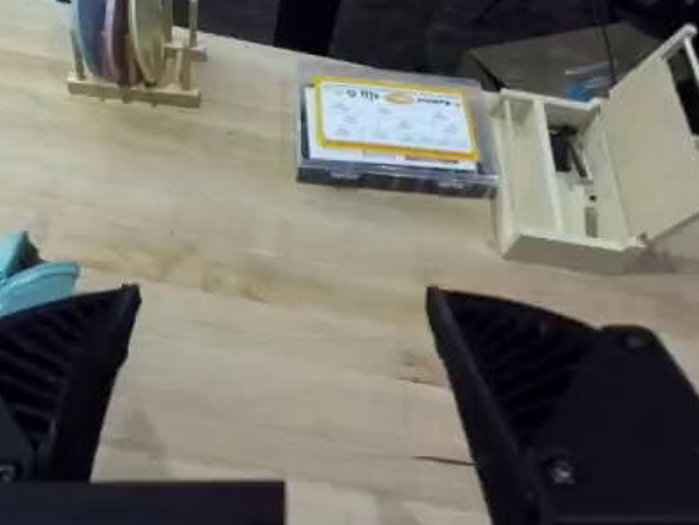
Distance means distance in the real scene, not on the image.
The point at (x=395, y=219) lies at a distance from the point at (x=291, y=222) of about 10.0 cm.
The point at (x=291, y=222) has a depth from the camera of 58.4 cm.
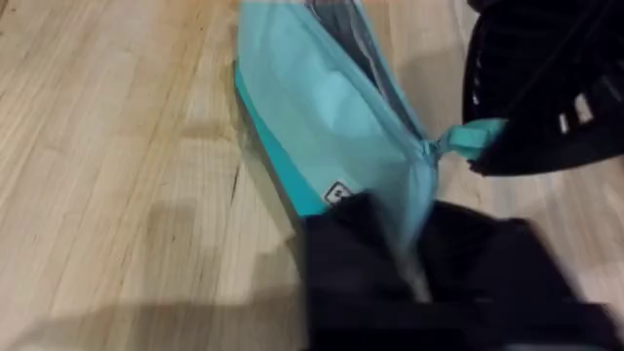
The point at (x=609, y=180) lies at a distance from the point at (x=225, y=68) of about 39.9 cm.
The point at (x=540, y=283) has a depth from the camera of 12.2 cm.
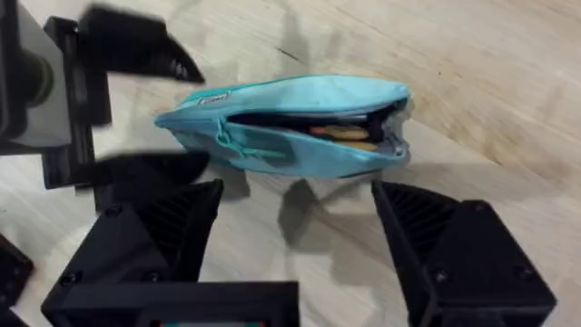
The point at (x=142, y=64) lies at a distance from the point at (x=275, y=222) of about 19.7 cm.
The point at (x=275, y=222) has a depth from the camera of 35.3 cm.
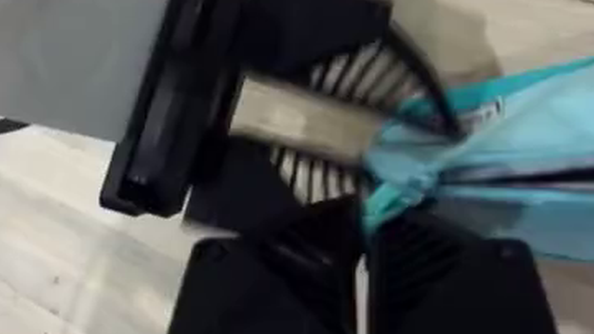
The point at (x=351, y=148) lies at a distance from the point at (x=250, y=178) of about 14.6 cm.
The point at (x=250, y=178) has a depth from the camera of 21.9 cm.
